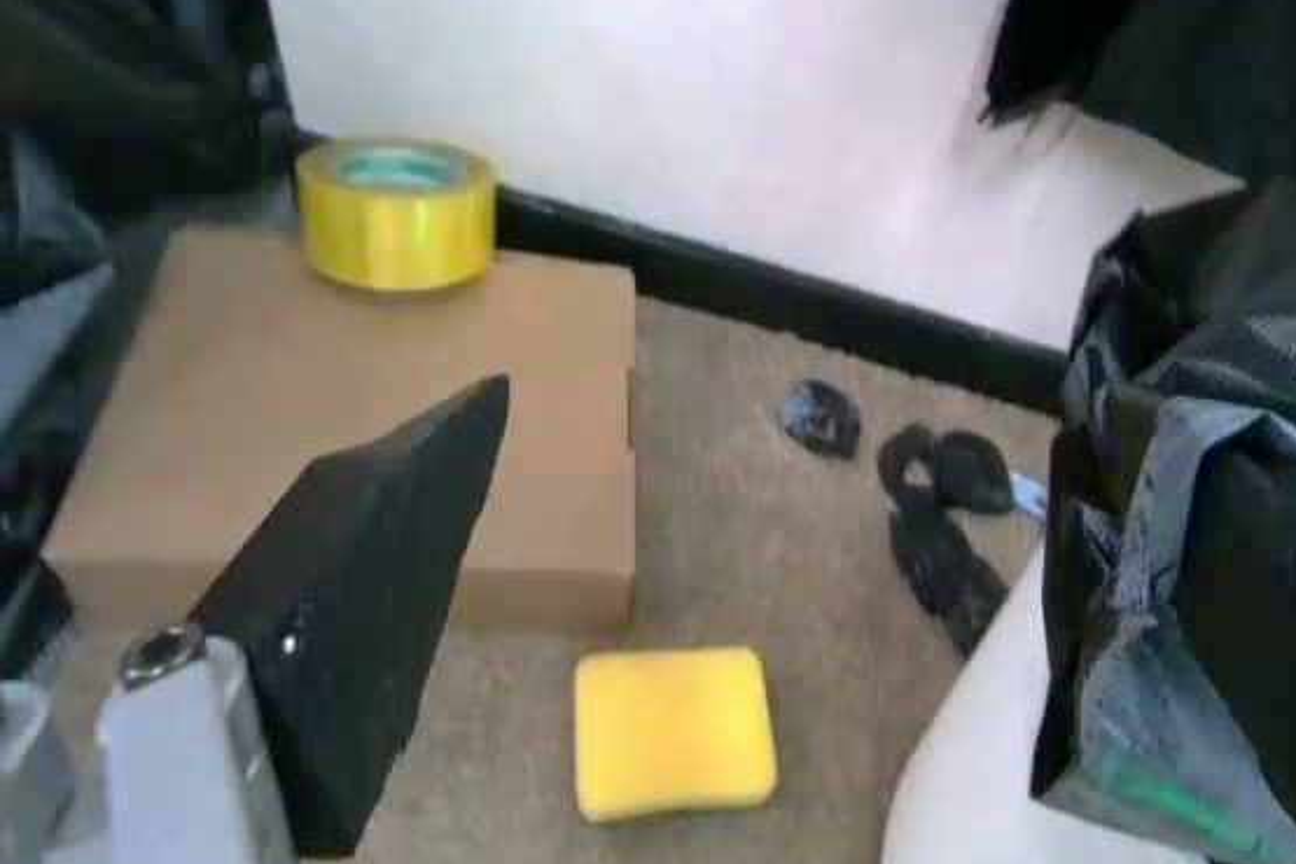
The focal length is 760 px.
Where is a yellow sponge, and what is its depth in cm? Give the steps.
Position in the image: (671, 725)
Endpoints: (576, 740), (769, 721)
Span in pixels = sqrt((769 - 576)^2 + (740 - 721)^2) = 194 px
True span ≈ 11.2 cm
Distance = focal length * true span / span in pixels = 760 * 11.2 / 194 = 43.9 cm
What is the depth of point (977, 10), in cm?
46.2
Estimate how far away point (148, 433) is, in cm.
40.4
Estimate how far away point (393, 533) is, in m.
0.090
